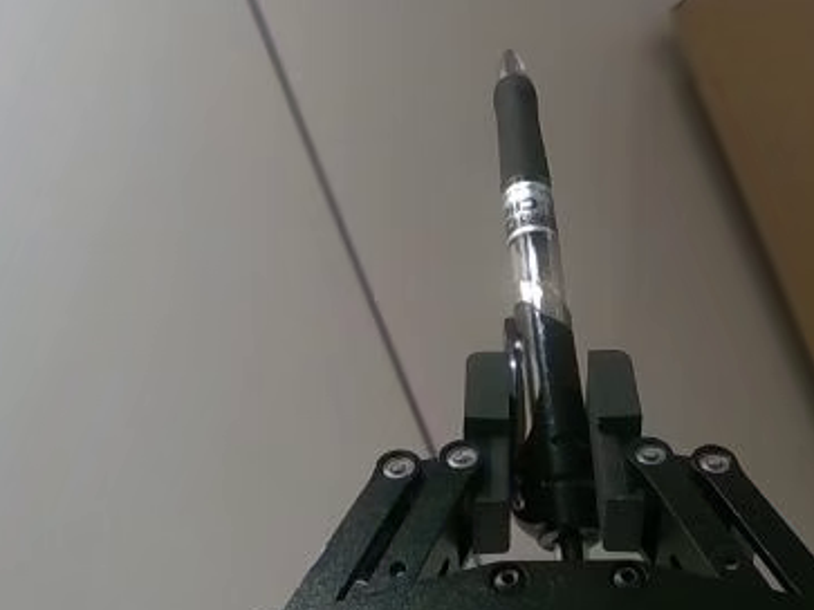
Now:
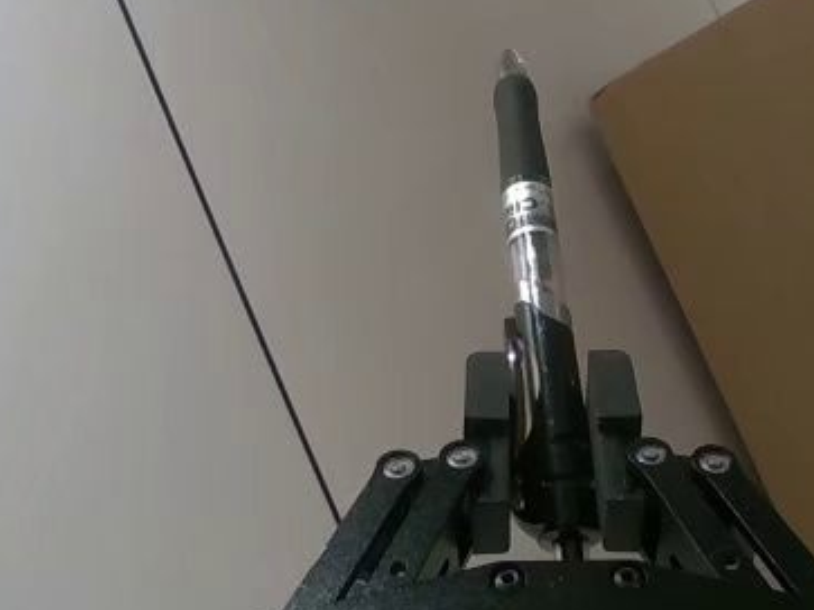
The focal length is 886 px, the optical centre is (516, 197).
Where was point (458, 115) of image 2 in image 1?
[539, 22]
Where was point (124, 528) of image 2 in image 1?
[214, 402]
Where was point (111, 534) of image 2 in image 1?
[201, 408]
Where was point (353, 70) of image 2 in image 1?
out of view
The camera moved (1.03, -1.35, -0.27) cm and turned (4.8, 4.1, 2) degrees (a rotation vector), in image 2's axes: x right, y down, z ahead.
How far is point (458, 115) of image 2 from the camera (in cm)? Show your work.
Match in image 1: (539, 22)
Lens distortion: small
Without the rotation = (539, 22) rotated by (-4.8, -4.1, -2) degrees = (471, 98)
Shift in y = 98 - 115 = -17 px
Pixels from centre = 98 - 197 = -99 px
Depth = (focal length * move down - pixels from centre * move ahead) / shift = (886 * (-1.35) - (-99) * (-0.27)) / (-17) = (-1196.1 - 26.73) / (-17) = -1222.83 / (-17) = 71.9 cm
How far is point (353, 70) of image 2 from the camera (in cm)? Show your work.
Match in image 1: out of view, so can't triangulate
Depth ~ 65.0 cm
